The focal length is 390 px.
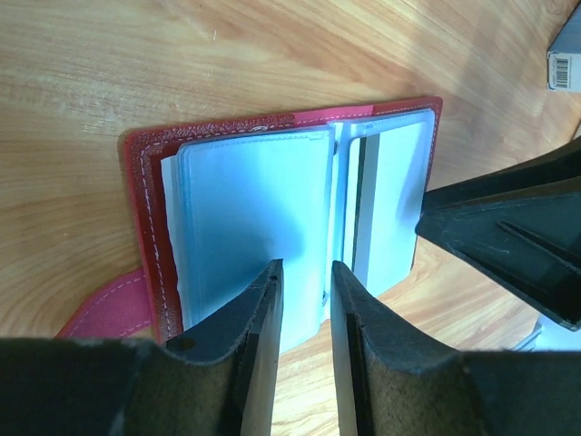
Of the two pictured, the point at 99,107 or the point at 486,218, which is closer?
the point at 99,107

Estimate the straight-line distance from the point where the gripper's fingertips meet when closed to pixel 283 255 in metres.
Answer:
0.010

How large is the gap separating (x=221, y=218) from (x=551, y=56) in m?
0.295

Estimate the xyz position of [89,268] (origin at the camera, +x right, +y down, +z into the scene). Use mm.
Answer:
(-56, 14, 112)

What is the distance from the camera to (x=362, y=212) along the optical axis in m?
0.174

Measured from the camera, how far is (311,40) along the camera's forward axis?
13.8 cm

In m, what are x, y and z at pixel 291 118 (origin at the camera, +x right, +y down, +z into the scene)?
(0.001, -0.036, 0.141)

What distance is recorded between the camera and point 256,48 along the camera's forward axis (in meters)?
0.125

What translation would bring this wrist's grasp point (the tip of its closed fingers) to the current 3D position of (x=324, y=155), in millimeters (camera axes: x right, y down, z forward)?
(7, -43, 0)

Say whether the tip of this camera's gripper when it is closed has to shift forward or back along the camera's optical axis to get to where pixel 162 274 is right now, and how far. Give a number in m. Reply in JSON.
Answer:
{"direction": "back", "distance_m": 0.025}

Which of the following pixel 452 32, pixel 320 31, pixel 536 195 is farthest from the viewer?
pixel 452 32

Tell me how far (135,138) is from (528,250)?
166 millimetres

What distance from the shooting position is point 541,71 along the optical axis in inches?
11.37

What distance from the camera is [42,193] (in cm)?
9.9

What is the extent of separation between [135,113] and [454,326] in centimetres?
32.5

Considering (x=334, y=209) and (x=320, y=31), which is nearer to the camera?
(x=320, y=31)

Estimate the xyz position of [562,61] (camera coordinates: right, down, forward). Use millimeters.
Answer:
(203, -117, 282)

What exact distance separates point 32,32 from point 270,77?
0.066 m

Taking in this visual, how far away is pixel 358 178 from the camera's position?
16.5cm

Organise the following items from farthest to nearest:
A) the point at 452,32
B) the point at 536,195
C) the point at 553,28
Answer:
the point at 553,28 → the point at 452,32 → the point at 536,195

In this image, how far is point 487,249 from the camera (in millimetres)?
178

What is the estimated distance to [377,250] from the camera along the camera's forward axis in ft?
0.625

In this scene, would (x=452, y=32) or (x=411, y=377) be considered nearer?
(x=411, y=377)

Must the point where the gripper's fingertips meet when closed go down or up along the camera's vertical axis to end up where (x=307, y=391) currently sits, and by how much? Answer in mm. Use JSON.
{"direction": "down", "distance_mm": 74}

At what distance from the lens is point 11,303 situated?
0.334ft

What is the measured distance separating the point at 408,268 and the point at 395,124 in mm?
90

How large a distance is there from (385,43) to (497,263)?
112 millimetres
